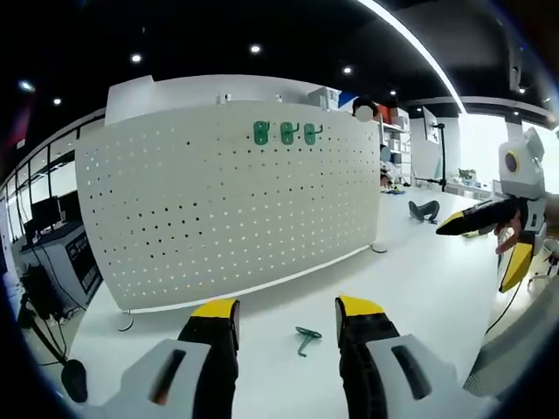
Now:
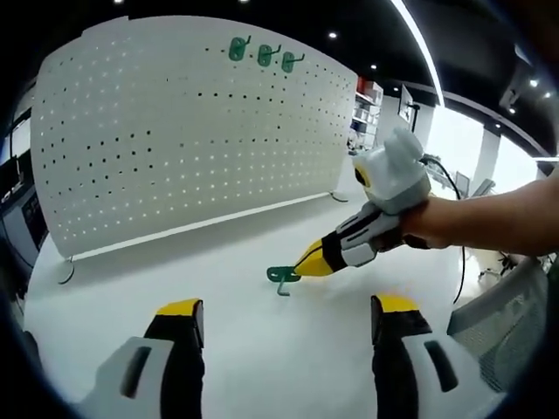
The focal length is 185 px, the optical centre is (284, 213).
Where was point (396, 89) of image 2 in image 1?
[419, 109]
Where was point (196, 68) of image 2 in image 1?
[229, 158]
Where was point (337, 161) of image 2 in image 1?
[373, 213]
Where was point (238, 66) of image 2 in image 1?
[265, 149]
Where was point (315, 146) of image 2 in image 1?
[349, 207]
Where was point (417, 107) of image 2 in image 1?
[441, 126]
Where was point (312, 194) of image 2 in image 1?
[352, 250]
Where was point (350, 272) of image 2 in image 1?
hidden
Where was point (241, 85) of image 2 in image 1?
[269, 166]
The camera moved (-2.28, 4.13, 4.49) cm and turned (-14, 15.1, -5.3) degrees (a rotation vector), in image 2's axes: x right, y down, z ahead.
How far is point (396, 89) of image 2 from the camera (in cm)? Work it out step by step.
Same point in image 1: (419, 109)
Lens distortion: too large to triangulate
Estimated depth ≈ 377.1 cm
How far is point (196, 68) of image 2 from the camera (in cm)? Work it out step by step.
Same point in image 1: (229, 158)
Lens distortion: too large to triangulate
Estimated depth ≈ 18.2 cm
